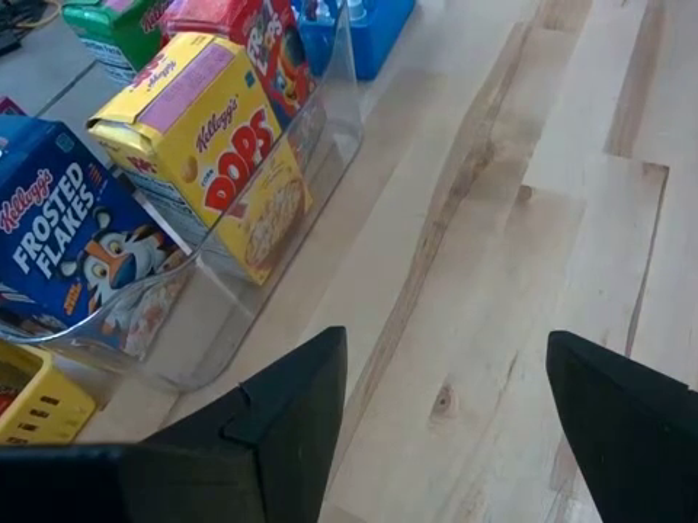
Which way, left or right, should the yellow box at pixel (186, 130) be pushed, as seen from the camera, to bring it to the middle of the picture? right
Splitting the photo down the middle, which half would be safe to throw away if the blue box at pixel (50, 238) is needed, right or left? right
